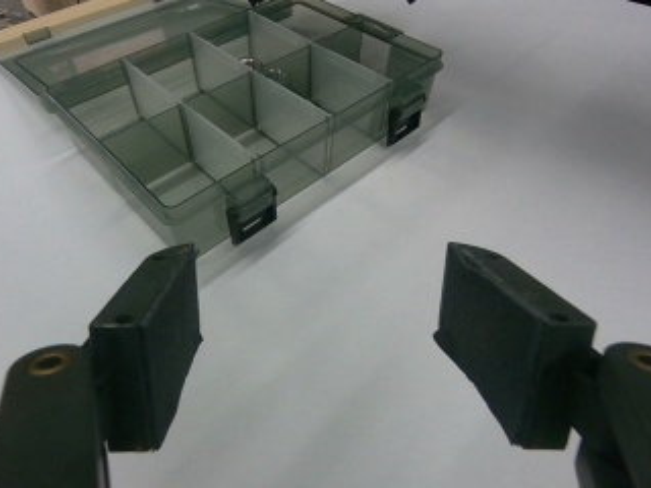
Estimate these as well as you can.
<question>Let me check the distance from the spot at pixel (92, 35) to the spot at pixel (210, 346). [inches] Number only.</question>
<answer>11.8</answer>
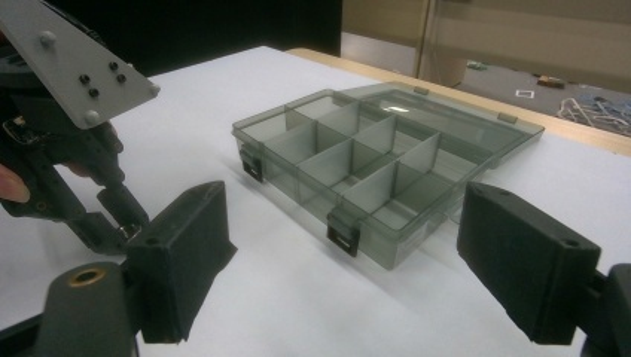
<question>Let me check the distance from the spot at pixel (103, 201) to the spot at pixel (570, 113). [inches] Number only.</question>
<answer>88.0</answer>
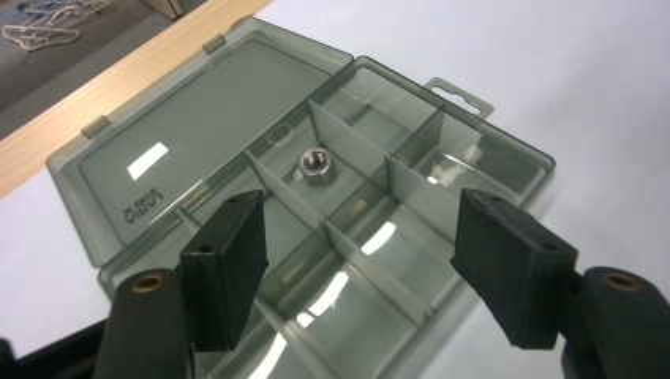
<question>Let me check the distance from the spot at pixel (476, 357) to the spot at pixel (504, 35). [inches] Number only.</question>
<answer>9.3</answer>
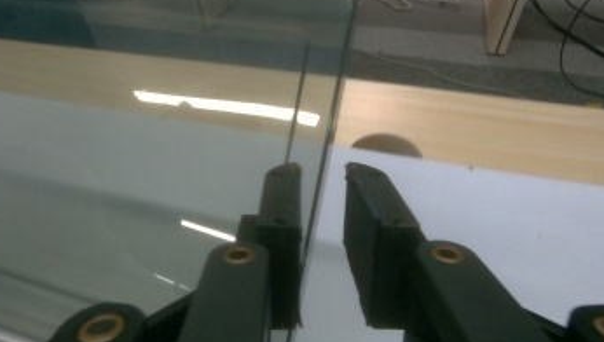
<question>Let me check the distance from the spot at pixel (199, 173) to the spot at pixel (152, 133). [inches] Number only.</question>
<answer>2.1</answer>
